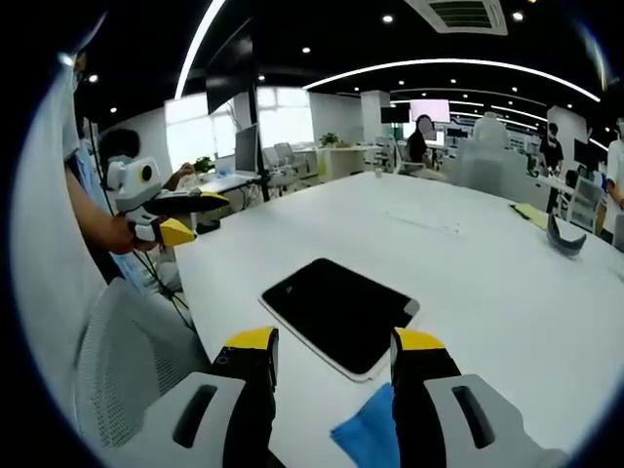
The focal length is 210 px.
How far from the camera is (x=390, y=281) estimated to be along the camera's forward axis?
1.158 feet

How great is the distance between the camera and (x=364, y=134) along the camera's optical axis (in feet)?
19.02

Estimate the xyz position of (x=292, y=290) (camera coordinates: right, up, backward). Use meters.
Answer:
(-0.055, -0.090, -0.355)

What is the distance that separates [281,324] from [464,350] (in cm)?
27.3

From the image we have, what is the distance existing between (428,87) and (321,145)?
155.21 inches

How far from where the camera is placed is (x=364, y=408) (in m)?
0.16

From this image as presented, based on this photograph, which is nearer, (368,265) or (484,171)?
(368,265)

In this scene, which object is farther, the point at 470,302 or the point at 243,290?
the point at 243,290

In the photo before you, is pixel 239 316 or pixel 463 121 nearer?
pixel 239 316

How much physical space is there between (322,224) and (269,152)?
12.892 ft

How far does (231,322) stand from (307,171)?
452.7cm

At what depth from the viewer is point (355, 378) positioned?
0.658 ft

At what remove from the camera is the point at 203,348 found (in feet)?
0.84

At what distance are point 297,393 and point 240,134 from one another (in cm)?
116.1

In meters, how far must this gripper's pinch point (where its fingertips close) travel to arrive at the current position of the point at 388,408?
0.13

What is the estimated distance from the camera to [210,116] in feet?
11.46

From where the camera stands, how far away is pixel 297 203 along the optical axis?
80.3 cm

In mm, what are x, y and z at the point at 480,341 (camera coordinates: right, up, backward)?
(224, -147, -203)

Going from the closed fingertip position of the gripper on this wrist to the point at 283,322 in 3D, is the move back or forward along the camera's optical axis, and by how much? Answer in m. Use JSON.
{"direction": "forward", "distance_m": 0.164}

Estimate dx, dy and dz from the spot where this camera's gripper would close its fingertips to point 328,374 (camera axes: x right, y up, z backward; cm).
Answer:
(-0.5, -11.0, -8.5)

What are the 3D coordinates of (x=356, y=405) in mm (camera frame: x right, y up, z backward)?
(37, -184, -172)

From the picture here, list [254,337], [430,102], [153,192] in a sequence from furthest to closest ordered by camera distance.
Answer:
[430,102] → [153,192] → [254,337]

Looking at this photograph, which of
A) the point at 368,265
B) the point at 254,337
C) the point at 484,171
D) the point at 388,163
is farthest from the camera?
the point at 388,163

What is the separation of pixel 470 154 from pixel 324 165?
10.997 ft

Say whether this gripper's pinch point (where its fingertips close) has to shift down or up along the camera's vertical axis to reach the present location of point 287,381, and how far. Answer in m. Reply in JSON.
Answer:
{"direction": "down", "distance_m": 0.119}

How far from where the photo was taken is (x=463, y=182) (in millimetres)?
954

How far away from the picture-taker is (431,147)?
8.374 feet
